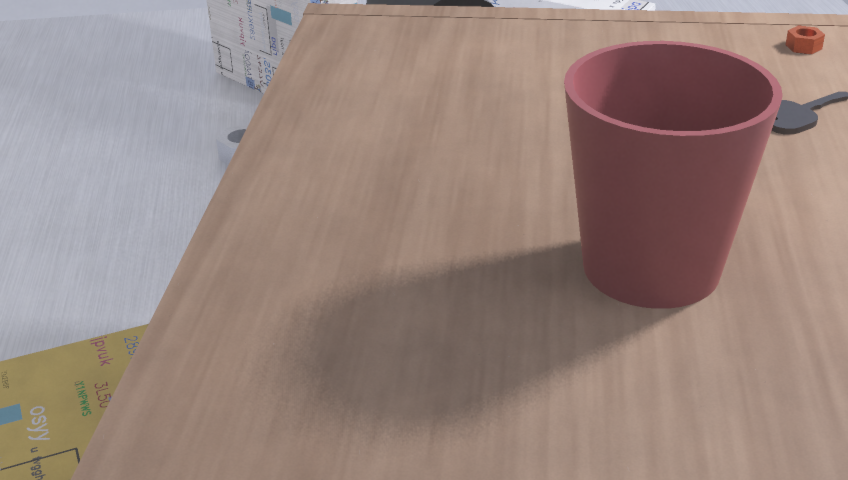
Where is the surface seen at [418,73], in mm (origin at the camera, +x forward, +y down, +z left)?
(568, -84, 3)

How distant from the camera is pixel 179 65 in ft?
3.77

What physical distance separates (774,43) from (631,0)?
59.0 centimetres

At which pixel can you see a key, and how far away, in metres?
(802, 114), 0.516 metres

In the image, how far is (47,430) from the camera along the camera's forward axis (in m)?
0.67

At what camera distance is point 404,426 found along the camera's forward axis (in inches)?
13.96

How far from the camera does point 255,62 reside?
3.531 feet

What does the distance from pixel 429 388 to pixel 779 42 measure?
32.6 centimetres

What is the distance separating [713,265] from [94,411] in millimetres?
430

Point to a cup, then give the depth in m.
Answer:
(664, 179), 0.363 m

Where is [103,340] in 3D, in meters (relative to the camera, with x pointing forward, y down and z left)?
(0.742, 0.066, 0.212)

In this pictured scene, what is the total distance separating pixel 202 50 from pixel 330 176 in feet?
2.43

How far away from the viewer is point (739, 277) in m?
0.42

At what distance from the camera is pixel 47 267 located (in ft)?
2.80

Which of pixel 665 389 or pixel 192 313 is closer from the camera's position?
pixel 665 389

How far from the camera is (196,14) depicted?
4.134 ft

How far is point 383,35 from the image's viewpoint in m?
0.61

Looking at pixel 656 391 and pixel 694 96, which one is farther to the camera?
pixel 694 96

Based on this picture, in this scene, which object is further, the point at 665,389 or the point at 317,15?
the point at 317,15
